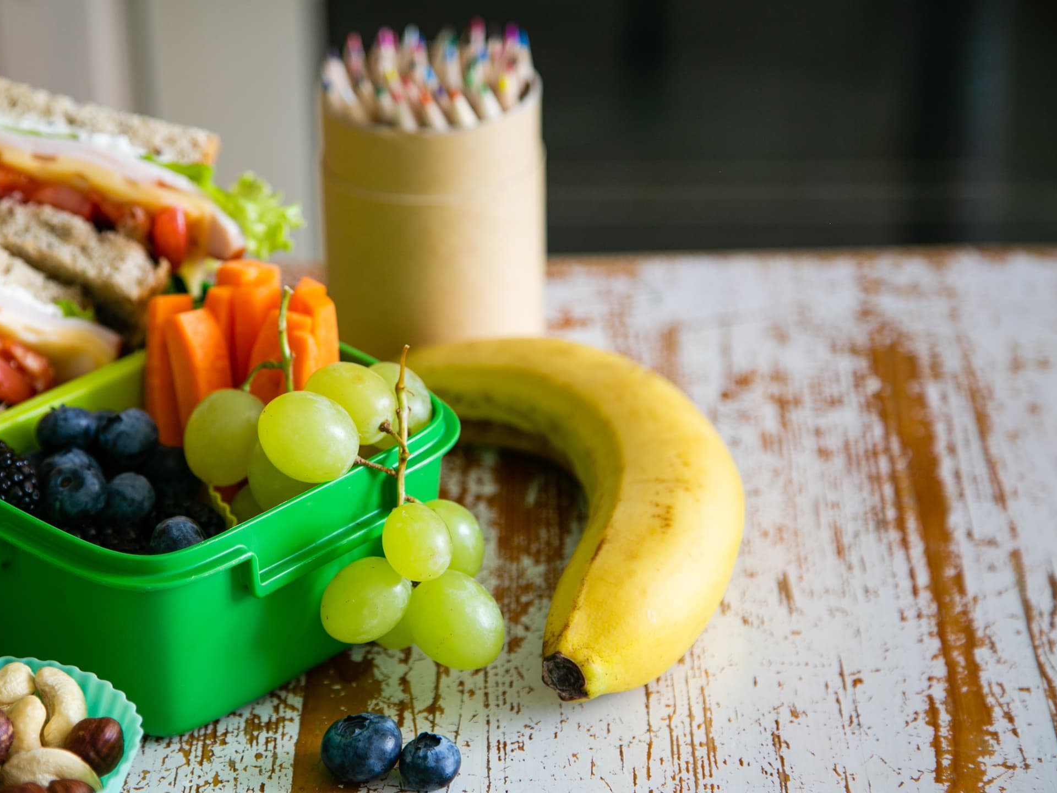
1000 millimeters: is the sandwich @ x=75, y=174 farther than that from the camera? Write 1 for yes and 0 for no.
0

Can you tell how far the green lunch box is from the camera? Give it in millimetres. Reply in plain English.
The depth is 459 millimeters.

please estimate depth for the banana
Give it in millimetres. Reply in plain English.
It's 506 millimeters away.

Pick the nearer of the point at x=379, y=480 and the cardboard pencil holder. Reply in plain English.
The closer one is the point at x=379, y=480.

